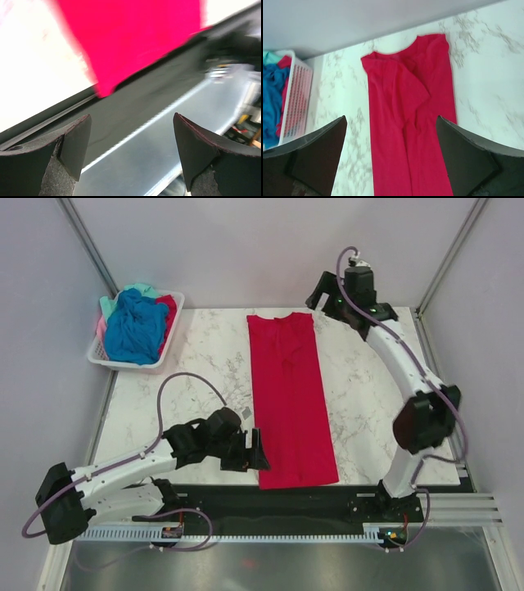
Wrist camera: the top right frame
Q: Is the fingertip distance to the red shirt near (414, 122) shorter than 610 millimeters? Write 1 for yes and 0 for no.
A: 1
